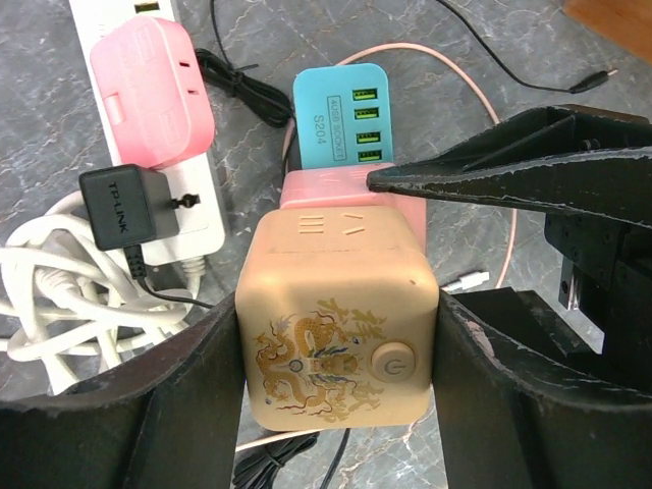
Q: Quick one: point (513, 440) nearer the lens than point (2, 134)? Reply YES or NO.
A: YES.
Q: Quick one: point (325, 21) nearer the lens than point (304, 421)? Reply YES or NO.
A: NO.
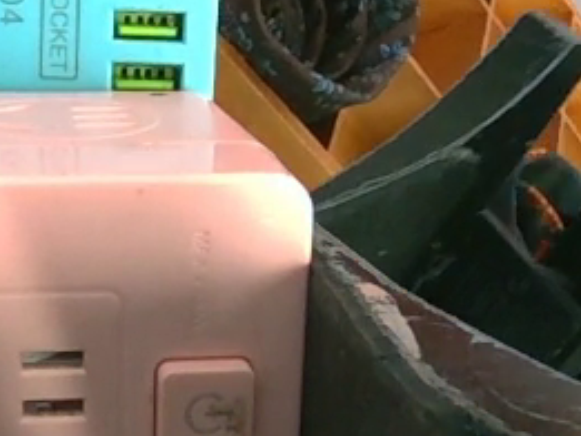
Q: Quick one: point (225, 199) nearer the lens than point (417, 432)? Reply YES or NO.
A: NO.
Q: Quick one: point (290, 110) nearer the lens than point (141, 214)? Reply YES or NO.
A: NO.
